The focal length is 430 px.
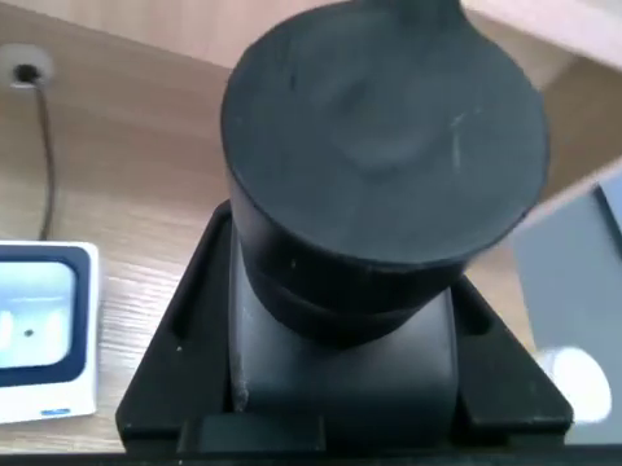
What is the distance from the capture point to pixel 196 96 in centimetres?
45.7

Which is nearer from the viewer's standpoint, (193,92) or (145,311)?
(145,311)

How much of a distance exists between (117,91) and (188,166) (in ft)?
0.36

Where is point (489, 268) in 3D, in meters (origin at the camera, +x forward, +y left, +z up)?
(0.543, -0.219, -0.044)

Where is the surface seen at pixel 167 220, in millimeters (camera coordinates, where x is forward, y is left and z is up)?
(386, 134, 12)

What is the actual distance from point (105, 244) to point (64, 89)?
0.558ft

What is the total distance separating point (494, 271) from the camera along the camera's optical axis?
545 millimetres

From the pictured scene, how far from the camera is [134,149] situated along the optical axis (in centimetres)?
40.1

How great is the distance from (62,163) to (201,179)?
128mm

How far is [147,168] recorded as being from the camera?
1.308 feet

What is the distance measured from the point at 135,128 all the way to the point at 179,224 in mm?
113

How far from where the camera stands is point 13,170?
0.34 meters

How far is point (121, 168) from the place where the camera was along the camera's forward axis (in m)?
0.39

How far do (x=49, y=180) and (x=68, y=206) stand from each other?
0.03m

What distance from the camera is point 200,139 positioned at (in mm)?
438

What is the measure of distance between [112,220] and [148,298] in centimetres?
7.8

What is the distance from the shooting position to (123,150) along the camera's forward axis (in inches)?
15.58

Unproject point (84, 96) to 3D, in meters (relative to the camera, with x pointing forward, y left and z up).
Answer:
(0.401, 0.226, 0.137)

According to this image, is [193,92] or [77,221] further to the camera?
[193,92]

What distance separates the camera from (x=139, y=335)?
335 millimetres
